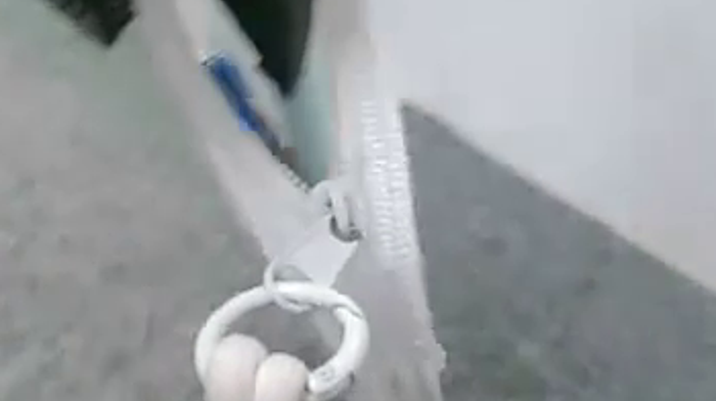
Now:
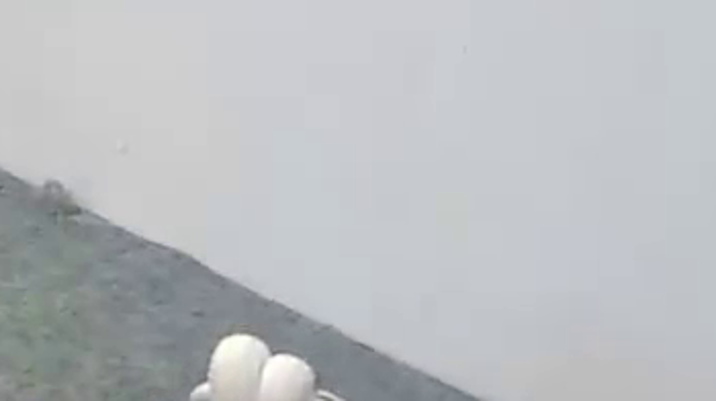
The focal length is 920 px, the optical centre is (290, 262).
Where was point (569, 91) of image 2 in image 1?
out of view
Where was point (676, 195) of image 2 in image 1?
out of view
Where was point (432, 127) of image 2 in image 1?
out of view
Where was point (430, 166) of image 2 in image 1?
out of view
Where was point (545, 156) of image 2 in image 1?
out of view
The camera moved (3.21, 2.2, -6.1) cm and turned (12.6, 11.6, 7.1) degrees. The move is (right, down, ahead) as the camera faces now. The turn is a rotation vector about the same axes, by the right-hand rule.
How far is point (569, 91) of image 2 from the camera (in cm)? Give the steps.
In image 1: out of view, so can't triangulate
Estimated depth ~ 42.2 cm
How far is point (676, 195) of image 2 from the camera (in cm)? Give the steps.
In image 1: out of view, so can't triangulate
Estimated depth ~ 41.6 cm
